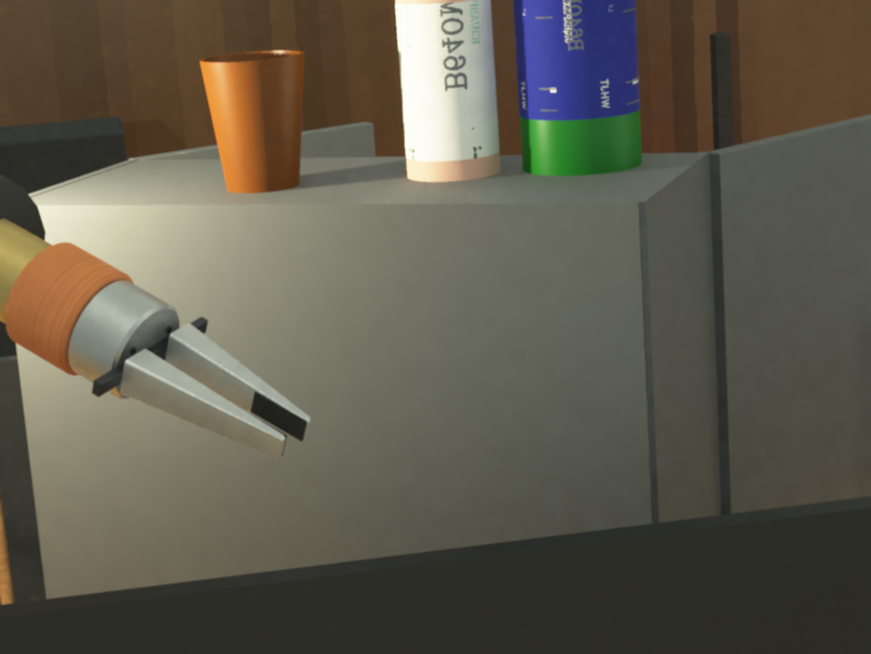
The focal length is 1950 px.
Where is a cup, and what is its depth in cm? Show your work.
Pixel: (257, 117)
Edge pixels: (213, 125), (301, 118)
Size in pixels = √((301 − 213)² + (125 − 118)²) = 88 px
Physical size ≈ 6.3 cm
Distance from the camera = focal length × physical size ÷ size in pixels = 1950 × 6.3 ÷ 88 = 139.6 cm
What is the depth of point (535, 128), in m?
1.405
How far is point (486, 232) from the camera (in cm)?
131.5
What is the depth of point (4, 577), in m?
1.656
